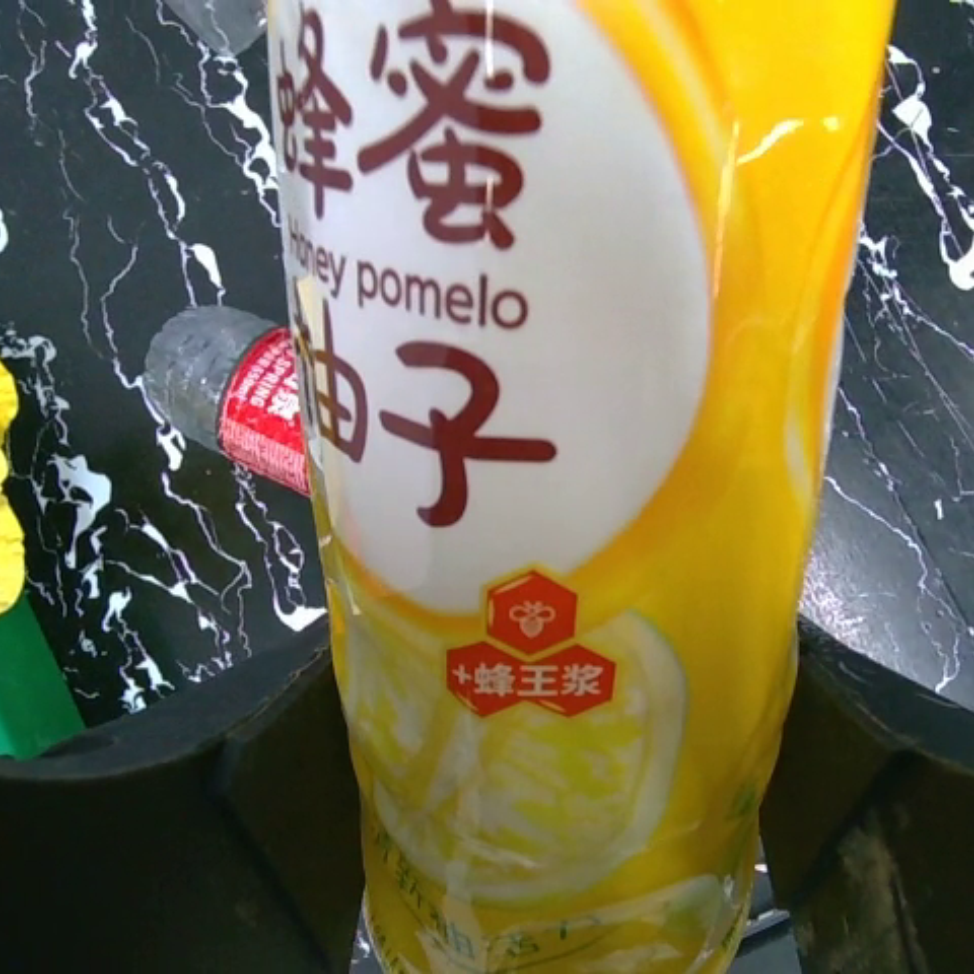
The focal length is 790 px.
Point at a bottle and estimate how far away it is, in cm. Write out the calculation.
Location: (218, 364)
Opposite edges: (215, 449), (272, 325)
Apparent span = √((272 − 215)² + (449 − 325)²) = 136 px
True span ≈ 5.9 cm
Distance = focal length × true span ÷ apparent span = 790 × 5.9 ÷ 136 = 34.3 cm
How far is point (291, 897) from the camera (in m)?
0.084
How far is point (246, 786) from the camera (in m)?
0.075
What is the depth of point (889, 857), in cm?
7.5
